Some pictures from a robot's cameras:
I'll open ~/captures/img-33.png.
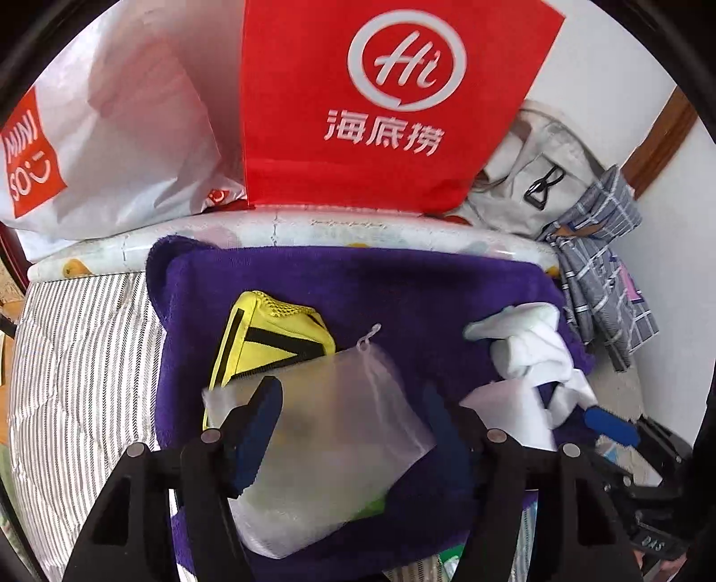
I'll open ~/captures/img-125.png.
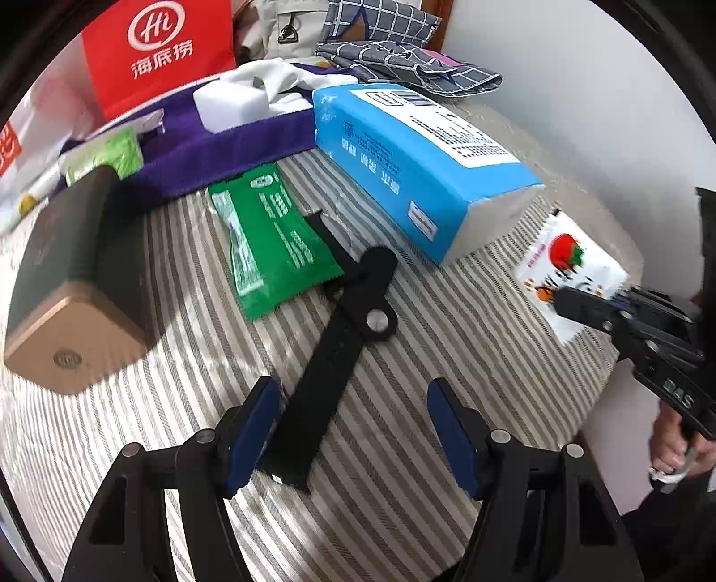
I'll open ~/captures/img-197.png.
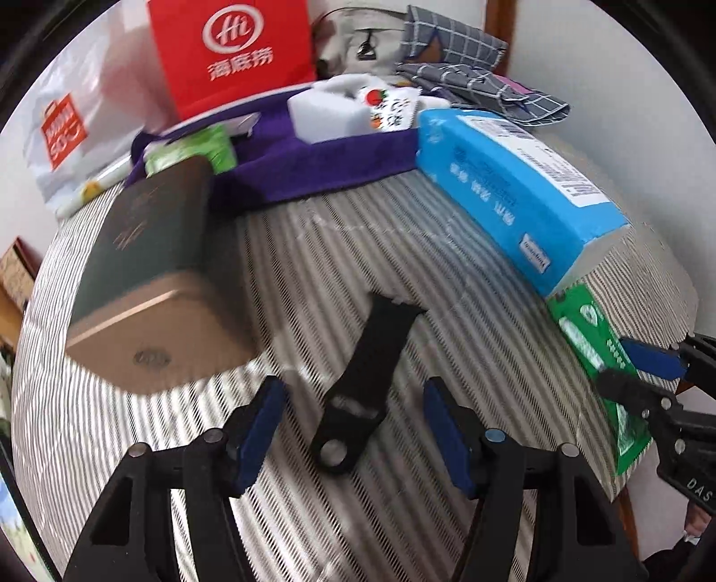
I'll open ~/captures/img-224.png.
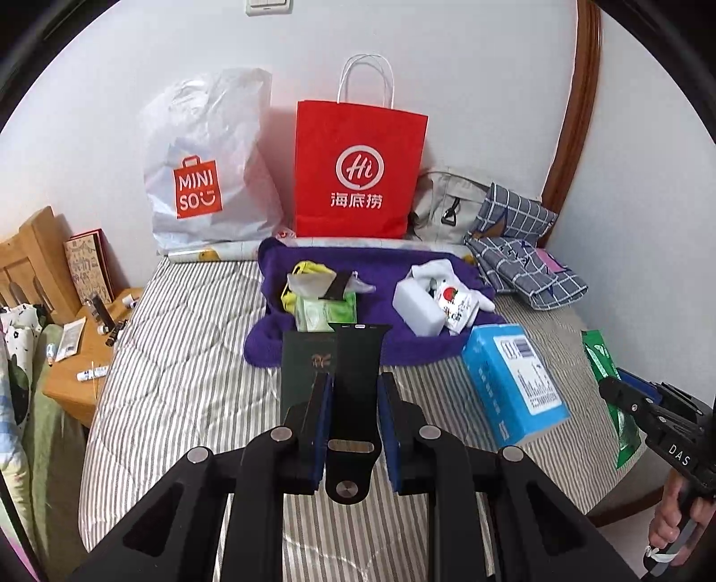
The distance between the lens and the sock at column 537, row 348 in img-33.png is 6.3 inches.
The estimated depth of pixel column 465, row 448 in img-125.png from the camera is 2.9 inches.
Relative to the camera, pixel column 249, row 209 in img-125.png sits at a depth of 6.4 inches.
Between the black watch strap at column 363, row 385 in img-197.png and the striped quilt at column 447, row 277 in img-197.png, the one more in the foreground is the black watch strap.
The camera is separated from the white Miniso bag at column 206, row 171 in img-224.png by 13.7 inches.
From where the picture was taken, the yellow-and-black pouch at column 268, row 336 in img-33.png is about 6.4 inches away.
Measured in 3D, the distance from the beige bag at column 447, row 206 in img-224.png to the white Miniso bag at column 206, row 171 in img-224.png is 18.5 inches.
